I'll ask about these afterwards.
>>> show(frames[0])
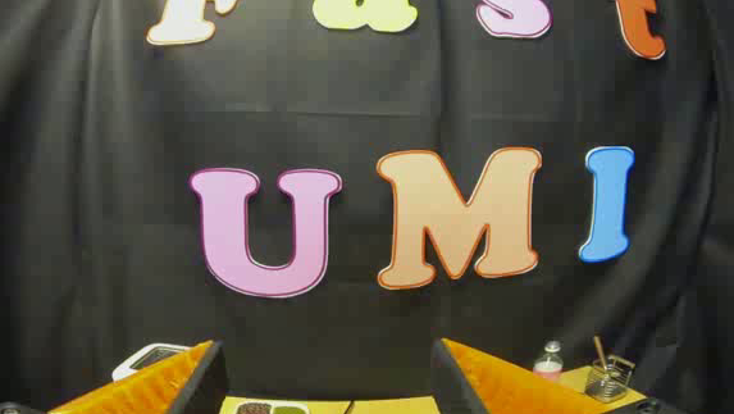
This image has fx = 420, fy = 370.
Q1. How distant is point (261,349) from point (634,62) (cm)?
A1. 126.6 centimeters

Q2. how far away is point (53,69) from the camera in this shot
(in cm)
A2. 66.2 centimeters

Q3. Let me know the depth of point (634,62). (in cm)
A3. 89.1 centimeters

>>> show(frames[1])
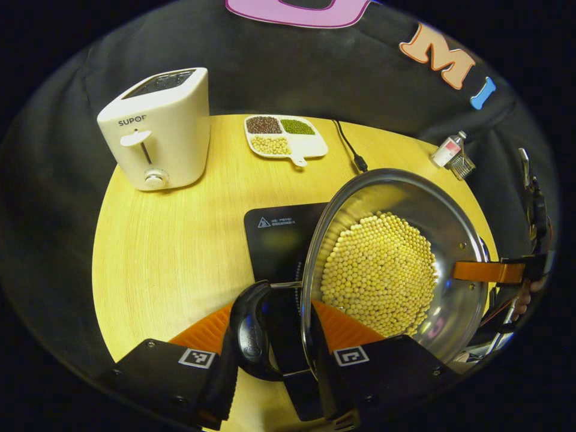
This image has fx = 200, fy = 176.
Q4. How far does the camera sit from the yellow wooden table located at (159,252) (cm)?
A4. 19.4 centimeters

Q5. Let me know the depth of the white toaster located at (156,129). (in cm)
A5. 14.5 centimeters

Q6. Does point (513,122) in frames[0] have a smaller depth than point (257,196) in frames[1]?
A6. No

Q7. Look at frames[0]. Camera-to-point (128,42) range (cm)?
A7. 76.0 centimeters

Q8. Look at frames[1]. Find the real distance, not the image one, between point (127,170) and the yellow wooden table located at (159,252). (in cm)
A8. 13.2 centimeters

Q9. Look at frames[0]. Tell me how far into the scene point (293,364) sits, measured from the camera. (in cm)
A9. 87.8 centimeters

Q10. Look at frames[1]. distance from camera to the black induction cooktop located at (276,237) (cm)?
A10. 20.1 centimeters

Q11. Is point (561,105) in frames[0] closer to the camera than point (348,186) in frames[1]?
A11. No

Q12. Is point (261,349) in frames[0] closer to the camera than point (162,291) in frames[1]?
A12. No

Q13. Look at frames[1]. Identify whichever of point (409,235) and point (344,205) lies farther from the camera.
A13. Point (409,235)

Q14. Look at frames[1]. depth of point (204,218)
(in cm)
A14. 23.5 centimeters

